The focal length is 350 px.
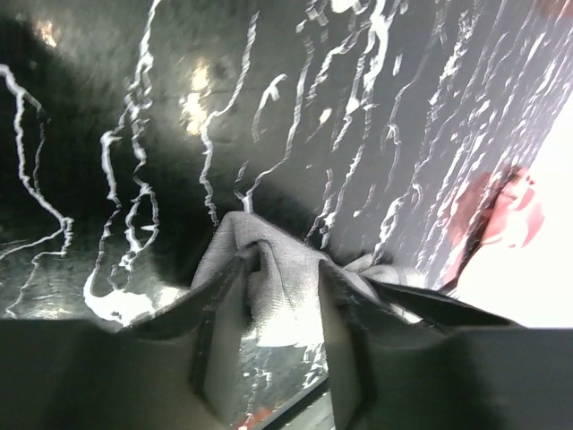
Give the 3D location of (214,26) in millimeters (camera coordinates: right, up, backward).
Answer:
(-23, 61, -109)

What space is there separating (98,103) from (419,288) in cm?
23.5

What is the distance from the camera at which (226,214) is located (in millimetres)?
152

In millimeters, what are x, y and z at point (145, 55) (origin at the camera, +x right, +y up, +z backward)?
(-41, 47, -99)

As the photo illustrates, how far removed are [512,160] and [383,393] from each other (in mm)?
591

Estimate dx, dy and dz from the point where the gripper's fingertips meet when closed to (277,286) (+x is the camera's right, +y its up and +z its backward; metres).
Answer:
(-0.003, -0.011, -0.009)

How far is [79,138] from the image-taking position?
0.319 ft

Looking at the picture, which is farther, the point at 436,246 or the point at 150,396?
the point at 436,246

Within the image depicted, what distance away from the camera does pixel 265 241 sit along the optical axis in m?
0.159

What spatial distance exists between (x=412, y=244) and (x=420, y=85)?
18.9 centimetres

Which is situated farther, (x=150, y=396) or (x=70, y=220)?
(x=70, y=220)

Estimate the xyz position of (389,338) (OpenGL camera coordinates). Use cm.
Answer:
(2.0, -2.4, -6.9)

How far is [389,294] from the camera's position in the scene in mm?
237

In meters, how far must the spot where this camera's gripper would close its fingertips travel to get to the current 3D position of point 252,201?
0.033

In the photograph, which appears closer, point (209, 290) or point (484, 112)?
point (209, 290)

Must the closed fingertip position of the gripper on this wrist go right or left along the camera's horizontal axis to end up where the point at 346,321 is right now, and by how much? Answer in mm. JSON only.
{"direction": "right", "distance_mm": 19}

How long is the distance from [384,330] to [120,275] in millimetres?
98

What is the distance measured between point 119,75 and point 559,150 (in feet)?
2.677

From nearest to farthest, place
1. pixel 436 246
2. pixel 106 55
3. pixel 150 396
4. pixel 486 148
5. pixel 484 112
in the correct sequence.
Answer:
pixel 150 396 → pixel 106 55 → pixel 484 112 → pixel 486 148 → pixel 436 246

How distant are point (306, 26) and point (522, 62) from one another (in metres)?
0.322

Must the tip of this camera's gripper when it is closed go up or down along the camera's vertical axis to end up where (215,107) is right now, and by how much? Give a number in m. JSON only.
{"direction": "up", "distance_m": 0.058}

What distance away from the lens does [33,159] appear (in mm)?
92

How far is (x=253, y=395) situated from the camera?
262 mm

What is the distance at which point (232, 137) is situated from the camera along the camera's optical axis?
0.443ft

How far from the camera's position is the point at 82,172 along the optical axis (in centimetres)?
10.2

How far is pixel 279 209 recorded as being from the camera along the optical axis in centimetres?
17.8

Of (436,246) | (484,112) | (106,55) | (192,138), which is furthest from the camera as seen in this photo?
(436,246)
